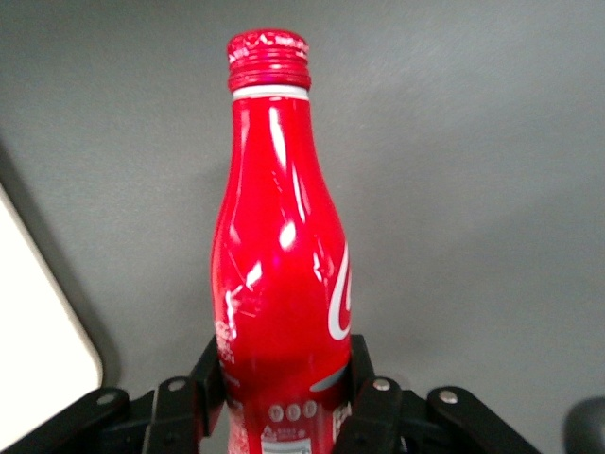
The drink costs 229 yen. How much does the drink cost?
229 yen
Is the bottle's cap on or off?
The cap is on.
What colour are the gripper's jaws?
The gripper's jaws are black.
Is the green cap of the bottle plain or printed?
The cap is red, not green, and it's printed.
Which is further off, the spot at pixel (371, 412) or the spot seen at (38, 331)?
spot seen at (38, 331)
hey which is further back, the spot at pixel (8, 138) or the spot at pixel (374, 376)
spot at pixel (8, 138)
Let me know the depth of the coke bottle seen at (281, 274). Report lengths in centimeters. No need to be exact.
11
